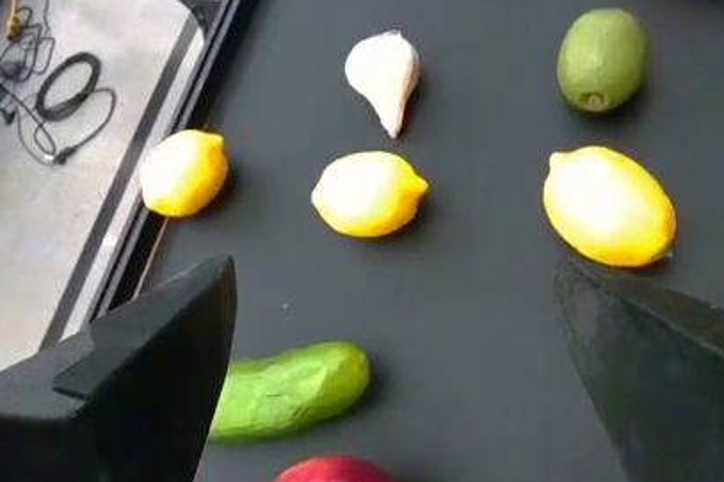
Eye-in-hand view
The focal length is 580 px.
How should the gripper move sideways to get away from the red apple located at 328,479: to the left or to the right? -> right
From the cucumber located at 289,390, is the red apple located at 328,479 down or up in the frame? -> down
Which sideways direction is toward the cucumber located at 289,390 for the gripper, left or right? -> left
